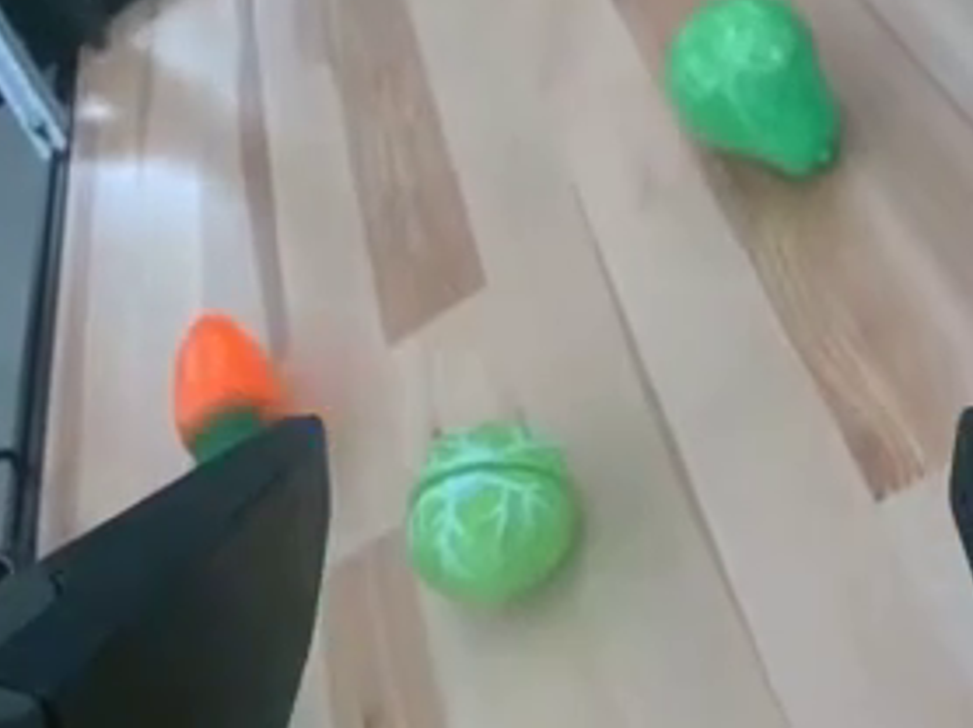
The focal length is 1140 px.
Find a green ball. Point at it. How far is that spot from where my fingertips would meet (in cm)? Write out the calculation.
Where the fingertips would meet: at (648, 455), depth ≈ 10.9 cm
Green ball: at (498, 502), depth ≈ 30.7 cm
Forward = object depth - fingertip depth = 30.7 - 10.9 = 19.8 cm
Right of the fingertips ≈ -2.1 cm
Down from the fingertips ≈ 4.6 cm
Total distance = √(forward² + right² + down²) = √(19.8² + (-2.1)² + 4.6²) = 20.4 cm
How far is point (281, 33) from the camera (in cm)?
60.0
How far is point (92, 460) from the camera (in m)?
0.485
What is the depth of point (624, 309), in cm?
37.1
